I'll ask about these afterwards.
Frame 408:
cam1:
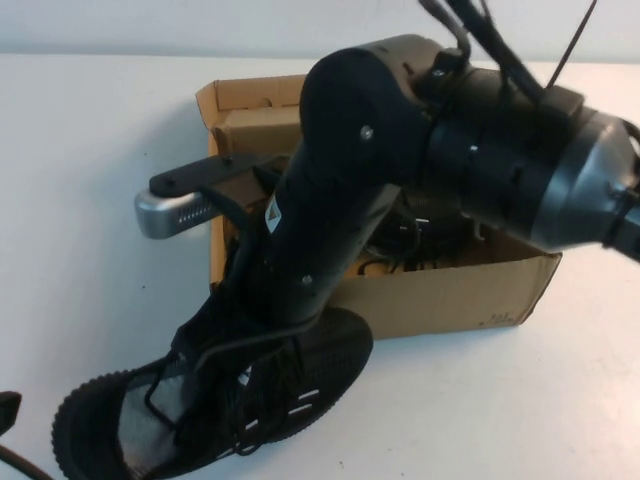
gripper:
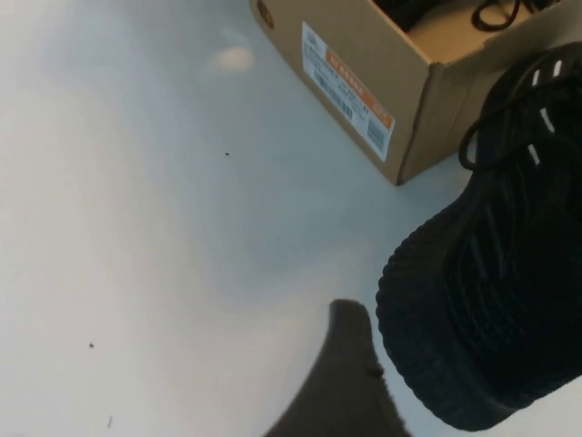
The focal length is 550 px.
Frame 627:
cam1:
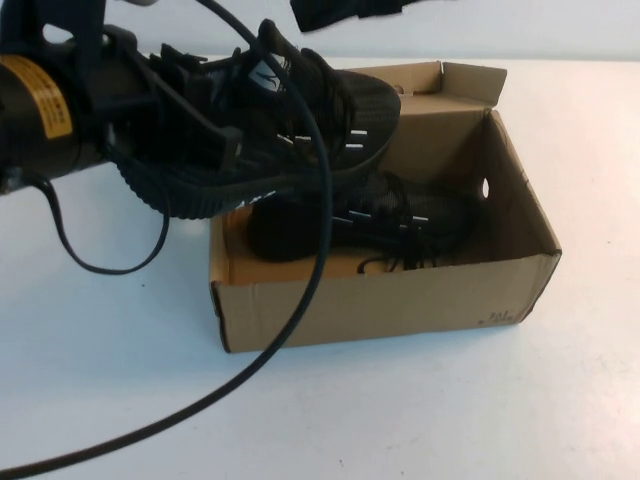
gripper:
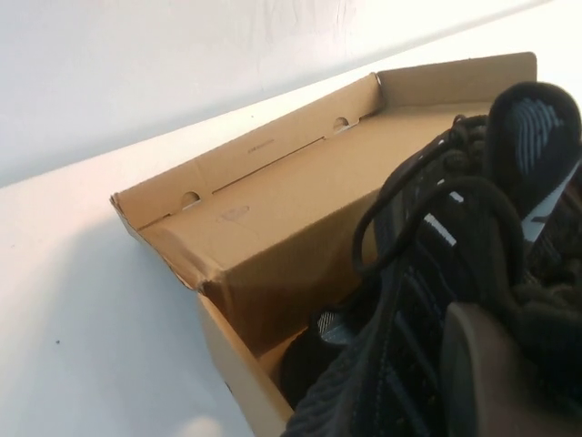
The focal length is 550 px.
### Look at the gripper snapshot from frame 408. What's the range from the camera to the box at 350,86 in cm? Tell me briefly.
Somewhere near 38.7 cm.

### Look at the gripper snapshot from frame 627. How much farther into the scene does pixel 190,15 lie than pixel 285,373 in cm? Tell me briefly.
Roughly 16.4 cm.

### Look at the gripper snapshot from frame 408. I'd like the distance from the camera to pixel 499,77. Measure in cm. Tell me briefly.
Roughly 31.9 cm from the viewpoint.

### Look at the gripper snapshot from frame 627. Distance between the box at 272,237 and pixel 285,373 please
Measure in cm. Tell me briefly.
Approximately 11.4 cm.

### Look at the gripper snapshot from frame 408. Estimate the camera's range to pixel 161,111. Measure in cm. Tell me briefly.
Approximately 45.3 cm.

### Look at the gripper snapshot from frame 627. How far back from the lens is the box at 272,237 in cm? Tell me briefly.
Estimated at 38.9 cm.

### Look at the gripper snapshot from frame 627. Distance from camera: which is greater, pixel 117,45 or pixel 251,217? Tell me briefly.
Looks like pixel 117,45.

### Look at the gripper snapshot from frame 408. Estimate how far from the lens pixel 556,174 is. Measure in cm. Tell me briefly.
Somewhere near 25.1 cm.

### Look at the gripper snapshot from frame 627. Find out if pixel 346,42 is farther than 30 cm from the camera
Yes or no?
yes

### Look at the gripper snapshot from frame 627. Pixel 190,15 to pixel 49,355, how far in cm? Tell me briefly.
approx 37.0 cm

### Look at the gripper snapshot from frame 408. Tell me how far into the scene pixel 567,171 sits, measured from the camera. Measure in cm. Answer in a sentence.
I'd estimate 24.8 cm.

